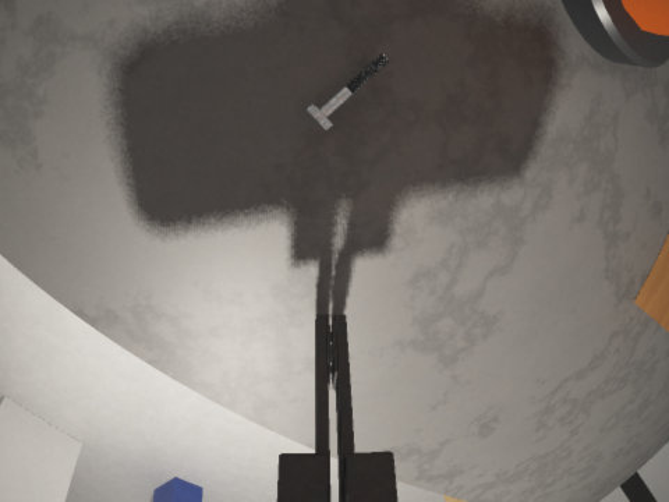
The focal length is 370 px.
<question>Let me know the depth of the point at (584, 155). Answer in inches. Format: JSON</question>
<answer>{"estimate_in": 5.6}</answer>
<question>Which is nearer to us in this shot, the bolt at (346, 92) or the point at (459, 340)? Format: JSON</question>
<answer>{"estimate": "bolt at (346, 92)"}</answer>
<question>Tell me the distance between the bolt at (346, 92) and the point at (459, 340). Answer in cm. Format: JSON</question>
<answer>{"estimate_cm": 13.0}</answer>
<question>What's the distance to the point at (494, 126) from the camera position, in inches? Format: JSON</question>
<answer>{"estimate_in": 5.0}</answer>
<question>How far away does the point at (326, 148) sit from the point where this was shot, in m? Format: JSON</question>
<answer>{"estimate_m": 0.121}</answer>
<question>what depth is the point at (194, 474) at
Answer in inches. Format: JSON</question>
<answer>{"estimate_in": 64.8}</answer>
